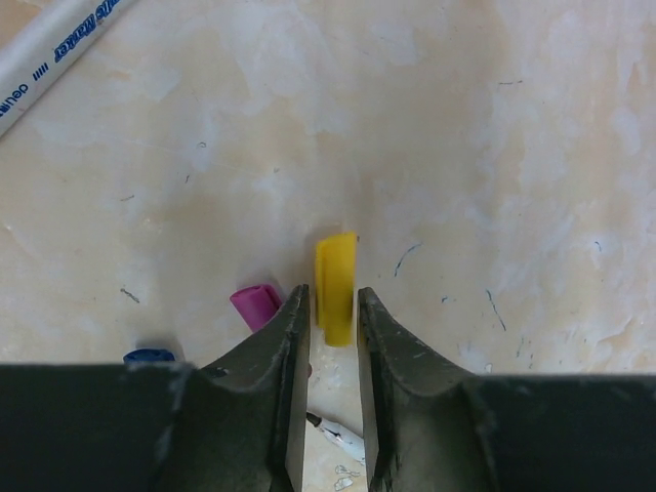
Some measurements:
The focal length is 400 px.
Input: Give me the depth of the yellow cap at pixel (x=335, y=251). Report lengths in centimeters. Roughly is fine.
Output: Somewhere near 14 cm.
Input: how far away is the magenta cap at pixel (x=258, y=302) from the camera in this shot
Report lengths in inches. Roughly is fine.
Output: 5 in from the camera.
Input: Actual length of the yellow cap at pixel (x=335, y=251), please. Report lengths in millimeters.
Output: I make the yellow cap at pixel (x=335, y=251) about 42 mm.
